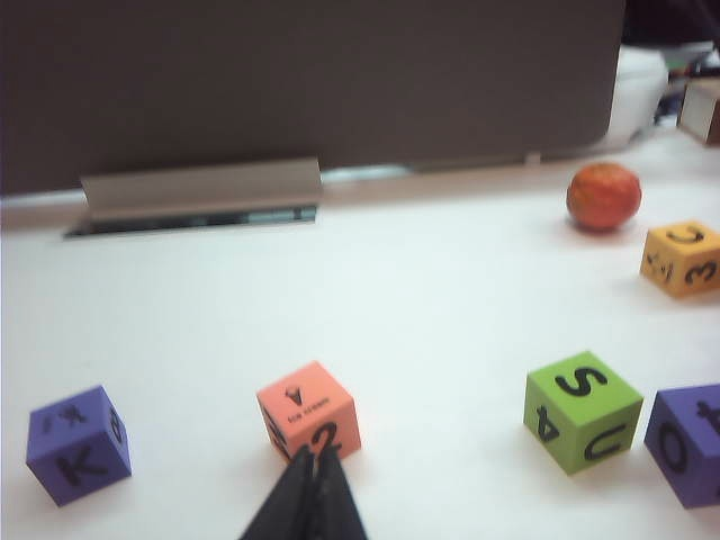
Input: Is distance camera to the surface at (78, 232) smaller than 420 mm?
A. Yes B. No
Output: B
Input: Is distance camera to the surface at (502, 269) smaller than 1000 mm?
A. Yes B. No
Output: A
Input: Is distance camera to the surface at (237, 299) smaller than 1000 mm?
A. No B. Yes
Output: B
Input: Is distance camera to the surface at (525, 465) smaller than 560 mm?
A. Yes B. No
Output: A
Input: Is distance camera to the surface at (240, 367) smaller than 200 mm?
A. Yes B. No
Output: B
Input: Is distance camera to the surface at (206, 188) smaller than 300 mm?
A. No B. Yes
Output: A
